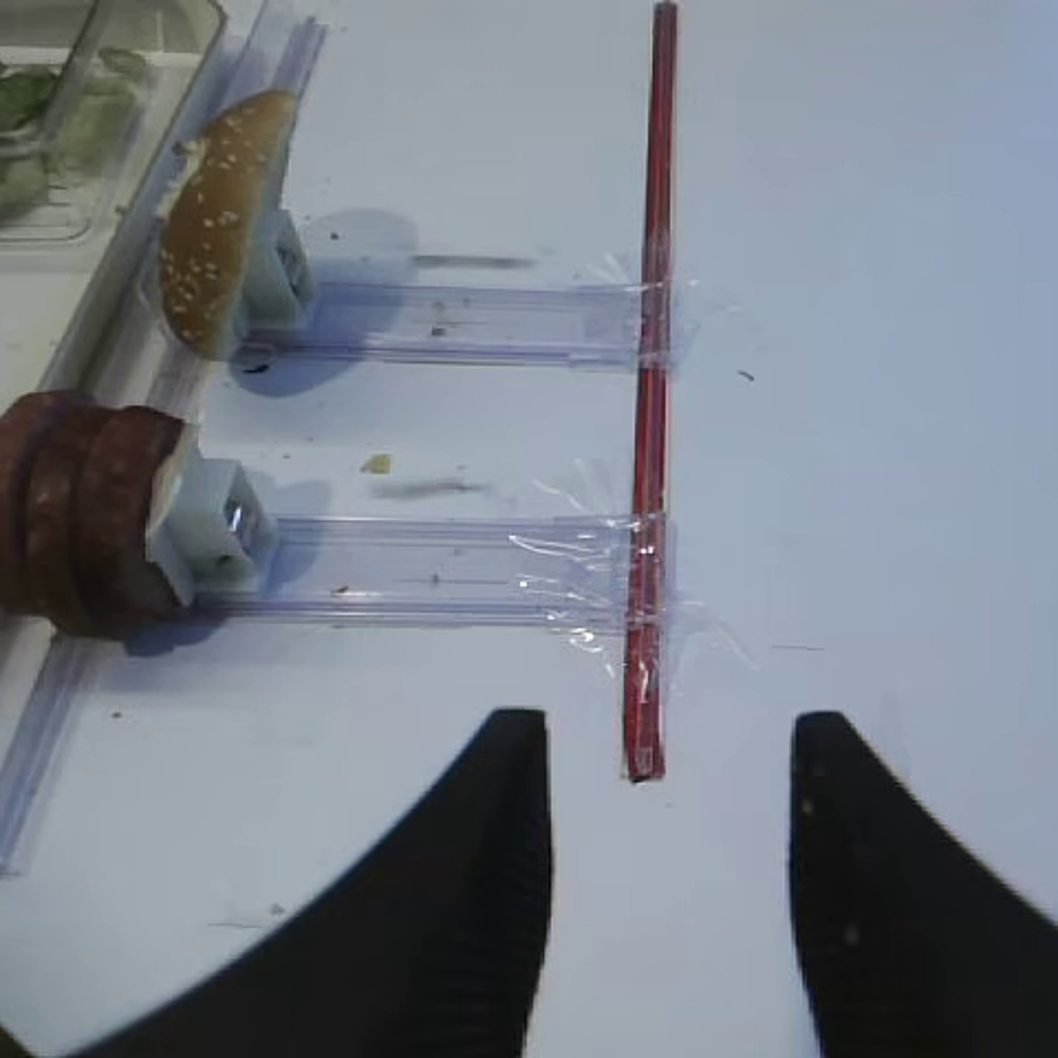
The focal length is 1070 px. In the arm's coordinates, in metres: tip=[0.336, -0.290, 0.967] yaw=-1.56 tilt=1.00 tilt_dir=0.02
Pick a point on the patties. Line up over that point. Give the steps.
Patties: at (60, 543)
Spot straight below the gripper: (673, 1055)
Gap right in the image ≈ -0.157 m
Gap up in the image ≈ 0.109 m
Image right, in the arm's axes = (cos(yaw), sin(yaw)) = (cos(-1.56), sin(-1.56)) = (0.011, -1.000)
Image up, in the arm's axes = (-sin(yaw), cos(yaw)) = (1.000, 0.011)
Move = gap right · image right + gap up · image up = -0.157 · (0.011, -1.000) + 0.109 · (1.000, 0.011) = (0.107, 0.158) m
Target = tip + move = (0.336, -0.290) + (0.107, 0.158) = (0.443, -0.132) m
Distance to move = √(0.107² + 0.158²) = 0.191 m
Lined up already (within 0.02 m)? 0.191 ≥ 0.02, so no
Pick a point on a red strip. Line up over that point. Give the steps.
Red strip: at (653, 331)
Spot straight below the gripper: (673, 1055)
Gap right in the image ≈ -0.008 m
Gap up in the image ≈ 0.242 m
Image right, in the arm's axes = (cos(yaw), sin(yaw)) = (cos(-1.56), sin(-1.56)) = (0.011, -1.000)
Image up, in the arm's axes = (-sin(yaw), cos(yaw)) = (1.000, 0.011)
Move = gap right · image right + gap up · image up = -0.008 · (0.011, -1.000) + 0.242 · (1.000, 0.011) = (0.242, 0.011) m
Target = tip + move = (0.336, -0.290) + (0.242, 0.011) = (0.578, -0.279) m
Distance to move = √(0.242² + 0.011²) = 0.242 m
Lined up already (within 0.02 m)? 0.242 ≥ 0.02, so no
